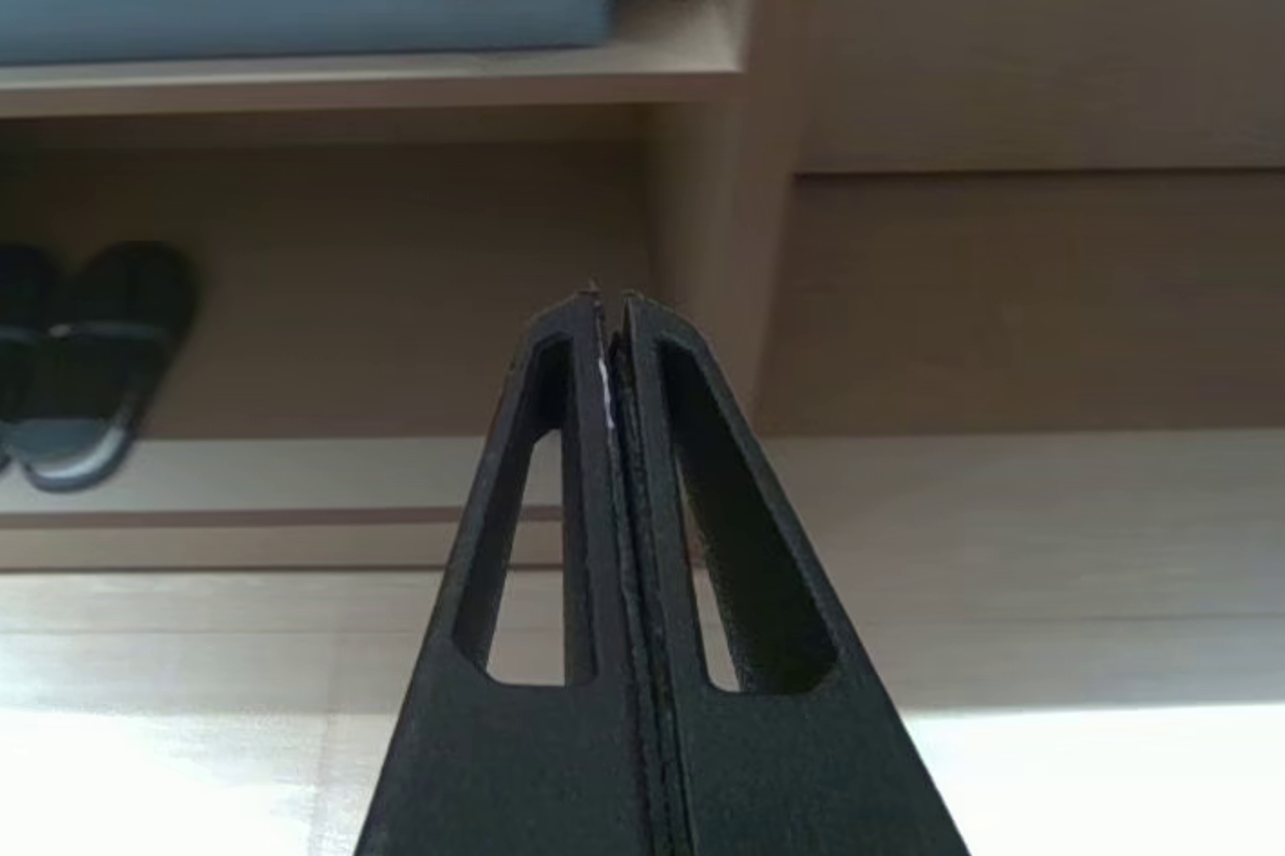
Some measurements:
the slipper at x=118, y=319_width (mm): 104
